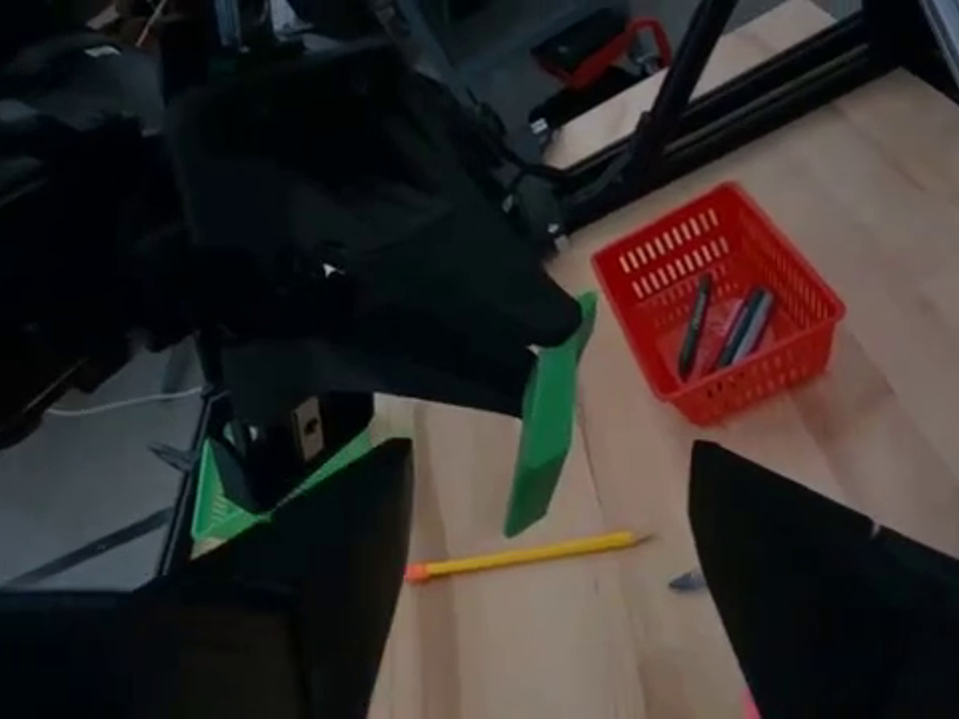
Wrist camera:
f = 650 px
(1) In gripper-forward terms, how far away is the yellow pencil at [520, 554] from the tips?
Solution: Still 0.25 m.
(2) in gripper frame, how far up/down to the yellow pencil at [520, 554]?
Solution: Move 0.20 m down.
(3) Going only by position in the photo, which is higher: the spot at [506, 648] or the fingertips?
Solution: The fingertips are higher in the photo.
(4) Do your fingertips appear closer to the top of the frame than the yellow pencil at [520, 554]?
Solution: Yes.
